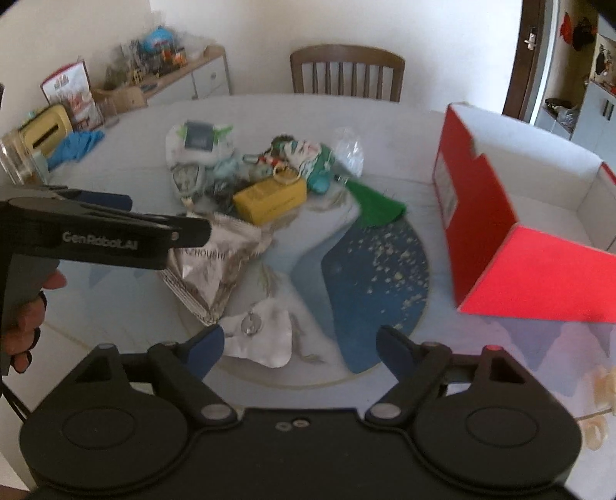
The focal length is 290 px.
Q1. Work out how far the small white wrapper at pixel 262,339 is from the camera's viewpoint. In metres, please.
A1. about 0.217 m

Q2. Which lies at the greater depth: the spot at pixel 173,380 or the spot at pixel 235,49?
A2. the spot at pixel 235,49

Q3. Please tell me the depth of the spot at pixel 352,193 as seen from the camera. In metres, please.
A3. about 0.333 m

